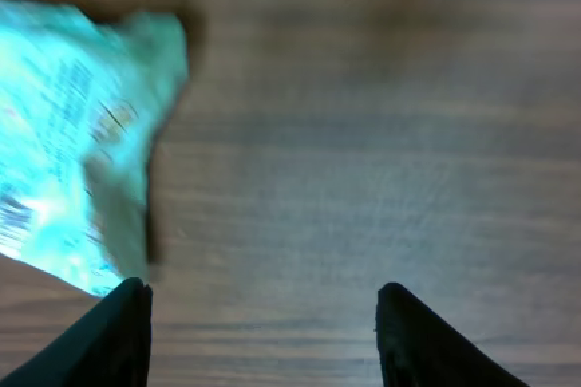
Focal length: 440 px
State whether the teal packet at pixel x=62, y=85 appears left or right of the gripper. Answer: left
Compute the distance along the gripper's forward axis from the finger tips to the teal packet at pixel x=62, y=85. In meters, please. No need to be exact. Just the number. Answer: 0.05
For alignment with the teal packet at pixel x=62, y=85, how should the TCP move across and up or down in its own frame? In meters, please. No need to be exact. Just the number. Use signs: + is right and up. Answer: [-0.06, 0.04]
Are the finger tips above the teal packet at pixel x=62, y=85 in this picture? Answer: no
